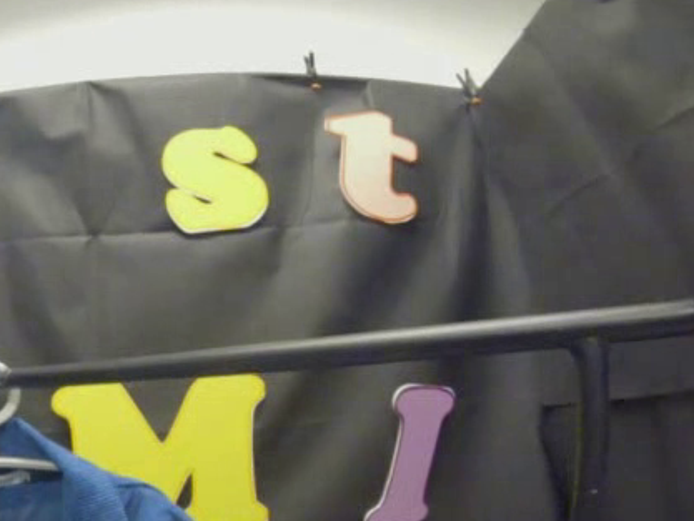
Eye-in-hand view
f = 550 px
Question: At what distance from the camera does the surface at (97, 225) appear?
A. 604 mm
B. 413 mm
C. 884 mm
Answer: C

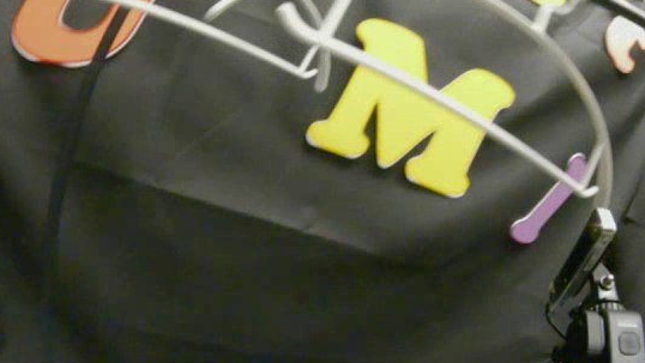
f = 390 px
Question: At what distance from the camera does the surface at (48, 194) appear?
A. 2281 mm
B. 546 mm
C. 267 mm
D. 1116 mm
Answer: B

